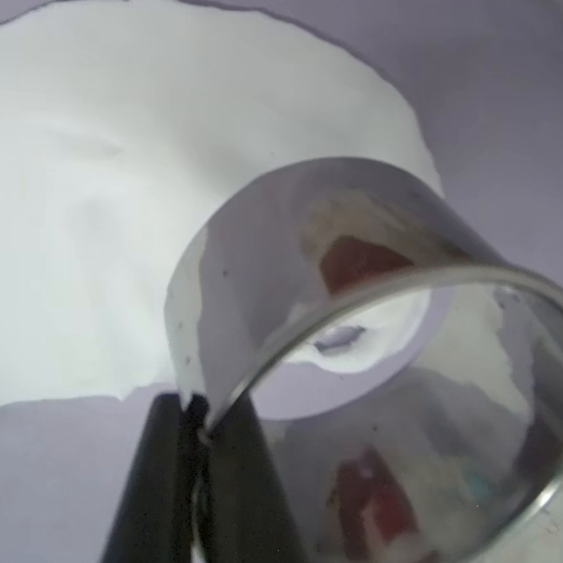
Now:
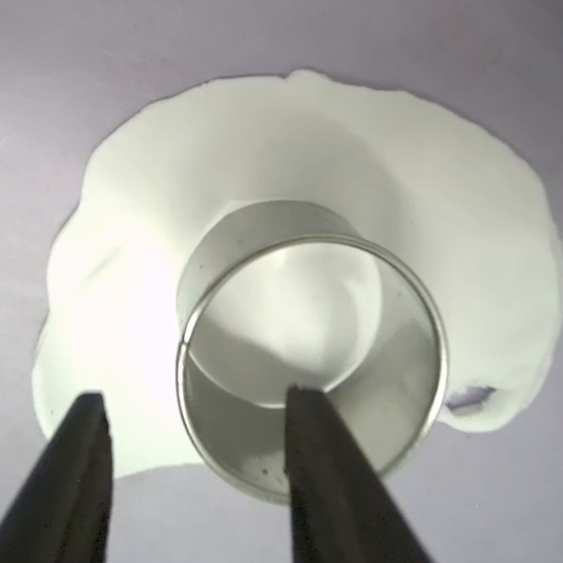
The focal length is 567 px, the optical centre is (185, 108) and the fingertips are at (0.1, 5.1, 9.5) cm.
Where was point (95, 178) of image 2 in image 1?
out of view
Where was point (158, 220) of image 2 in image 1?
[0, 152]
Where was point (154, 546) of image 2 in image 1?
[18, 479]
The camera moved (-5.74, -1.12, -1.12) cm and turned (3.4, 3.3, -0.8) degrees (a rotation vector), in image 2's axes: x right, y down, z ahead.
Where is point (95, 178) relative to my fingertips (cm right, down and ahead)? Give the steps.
Same point in image 1: out of view, so can't triangulate
Depth ≈ 17.8 cm
Right of the camera = (x − centre x) × depth / focal length = (95 − 185) × 17.8 / 567 = -2.8 cm
Down from the camera = (y − centre y) × depth / focal length = (178 − 108) × 17.8 / 567 = 2.2 cm
From the fingertips = (right, down, depth) − fingertips = (-2.8, 2.2, 17.8) − (0.1, 5.1, 9.5) = (-2.9, -2.9, 8.3) cm
Between the fingers? no
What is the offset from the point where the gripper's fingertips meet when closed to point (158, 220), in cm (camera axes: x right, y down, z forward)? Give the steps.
Same point in image 1: (0, 152)
Lens distortion: small
Without the rotation = (0, 152) rotated by (-3.4, -3.3, 0.8) degrees = (-39, 184)
Disparity in x = -39 − 158 = -197 px
Pixels from centre = -39 − 185 = -224 px
Depth = (focal length × move right − pixels from centre × move ahead) / disparity = (567 × (-5.74) − (-224) × (-1.12)) / (-197) = (-3254.58 − 250.88) / (-197) = -3505.46 / (-197) = 17.8 cm
Right of the camera ≈ -0.8 cm
Down from the camera ≈ 3.3 cm
From the fingertips = (right, down, depth) − fingertips = (-0.8, 3.3, 17.8) − (0.1, 5.1, 9.5) = (-0.9, -1.8, 8.3) cm
Between the fingers? no
